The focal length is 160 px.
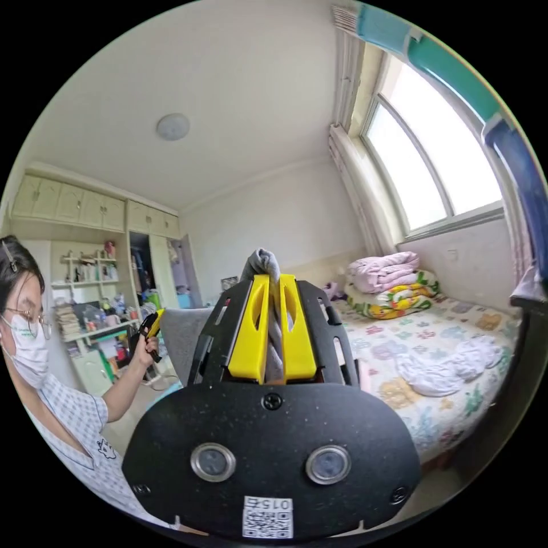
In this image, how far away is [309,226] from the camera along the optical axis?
2.812 m

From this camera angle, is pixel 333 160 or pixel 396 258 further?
pixel 333 160

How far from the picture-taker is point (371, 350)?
0.863 m

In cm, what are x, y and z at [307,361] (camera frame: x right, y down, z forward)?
(1.4, 3.5, 6.2)

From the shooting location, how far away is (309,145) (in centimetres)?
223.0

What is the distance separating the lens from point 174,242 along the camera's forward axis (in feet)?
10.566

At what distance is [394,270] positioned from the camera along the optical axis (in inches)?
49.70

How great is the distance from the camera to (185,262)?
11.007ft

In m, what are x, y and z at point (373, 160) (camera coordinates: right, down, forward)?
(1.521, -1.802, 1.801)

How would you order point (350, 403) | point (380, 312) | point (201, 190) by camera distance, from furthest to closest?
point (201, 190)
point (380, 312)
point (350, 403)

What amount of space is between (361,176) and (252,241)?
2187 mm

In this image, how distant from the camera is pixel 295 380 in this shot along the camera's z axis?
5.8 cm

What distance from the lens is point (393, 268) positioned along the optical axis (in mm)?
1278

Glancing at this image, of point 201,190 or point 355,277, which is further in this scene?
point 201,190

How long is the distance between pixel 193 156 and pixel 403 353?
3.299m

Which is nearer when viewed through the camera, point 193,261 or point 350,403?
point 350,403

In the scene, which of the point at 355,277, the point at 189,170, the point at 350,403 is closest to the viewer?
the point at 350,403

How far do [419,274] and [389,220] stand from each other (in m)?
0.957

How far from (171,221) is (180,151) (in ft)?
5.944

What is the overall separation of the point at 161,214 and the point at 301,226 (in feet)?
9.720

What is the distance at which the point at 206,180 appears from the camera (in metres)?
2.596

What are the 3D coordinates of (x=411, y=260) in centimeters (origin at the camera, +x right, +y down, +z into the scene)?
(139.4, -17.7, 127.8)

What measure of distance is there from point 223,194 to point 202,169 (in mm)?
839
